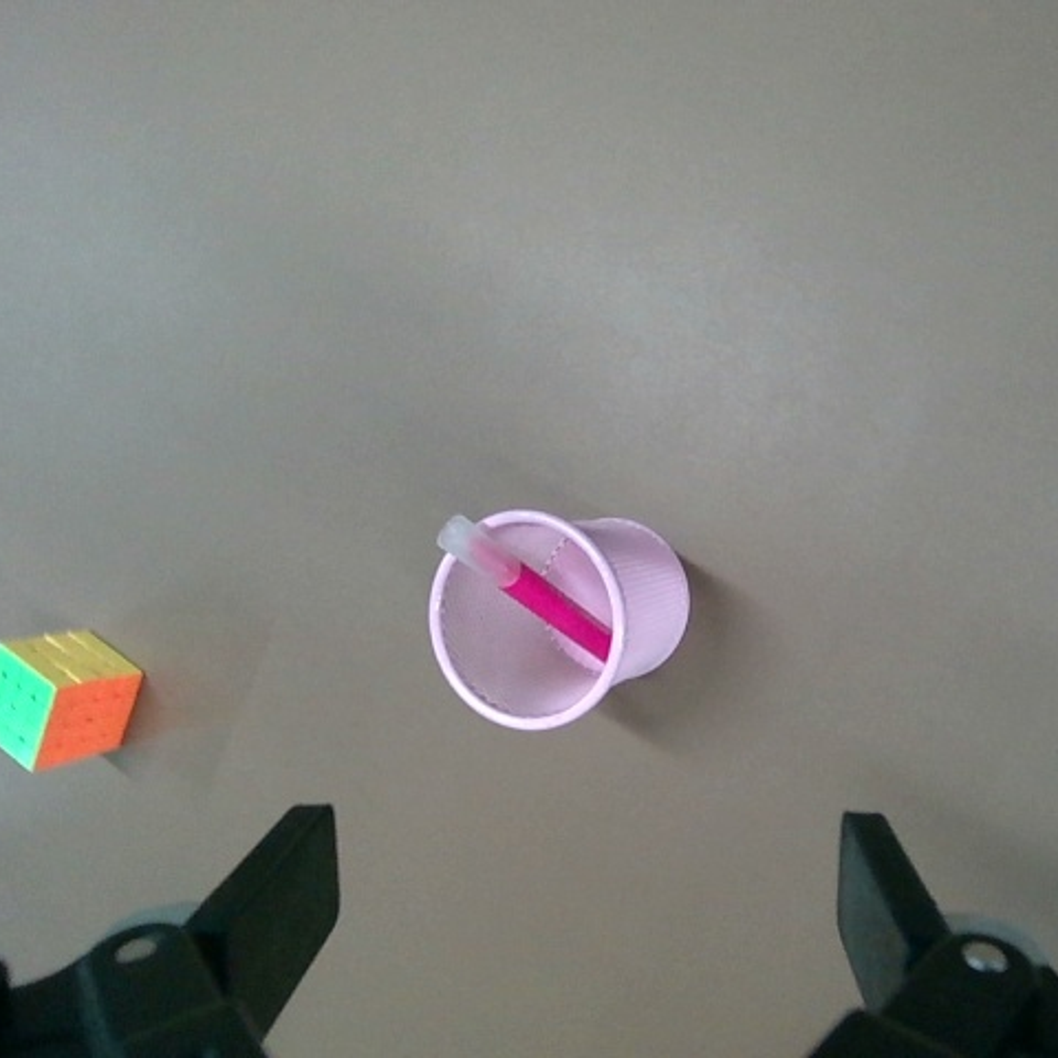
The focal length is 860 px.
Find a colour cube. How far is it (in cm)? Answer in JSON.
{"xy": [62, 702], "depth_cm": 51.1}
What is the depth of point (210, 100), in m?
0.519
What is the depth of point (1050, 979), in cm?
10.6
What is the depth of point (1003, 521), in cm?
37.1
